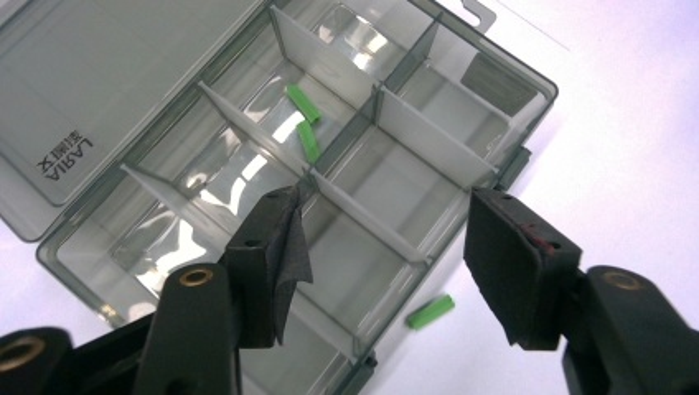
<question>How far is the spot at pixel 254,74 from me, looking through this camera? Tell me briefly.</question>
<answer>That's 200 mm.</answer>
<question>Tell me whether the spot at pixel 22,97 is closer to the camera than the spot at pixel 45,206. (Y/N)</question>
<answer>N</answer>
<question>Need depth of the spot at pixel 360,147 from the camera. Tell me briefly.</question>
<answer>Maybe 194 mm.</answer>
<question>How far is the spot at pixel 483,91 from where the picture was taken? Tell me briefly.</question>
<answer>The spot at pixel 483,91 sits about 191 mm away.</answer>
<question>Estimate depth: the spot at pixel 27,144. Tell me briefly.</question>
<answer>191 mm from the camera.</answer>
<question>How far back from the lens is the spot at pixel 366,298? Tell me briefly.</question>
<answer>181 mm or so.</answer>
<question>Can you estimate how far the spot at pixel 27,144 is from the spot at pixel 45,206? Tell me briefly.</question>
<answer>It's about 52 mm.</answer>
